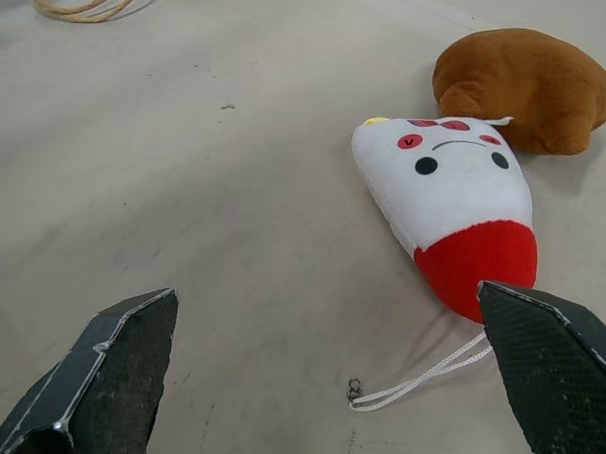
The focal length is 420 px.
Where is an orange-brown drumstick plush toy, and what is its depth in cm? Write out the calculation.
Location: (524, 74)
Endpoints: (445, 50), (601, 124)
Size in the image = sqrt((601 - 445)^2 + (124 - 50)^2) = 173 px
Physical size: about 9.1 cm
Distance from the camera = focal length * physical size / size in the image = 420 * 9.1 / 173 = 22.1 cm
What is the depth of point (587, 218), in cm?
18.9
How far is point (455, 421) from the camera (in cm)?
14.2
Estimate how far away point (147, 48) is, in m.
0.289
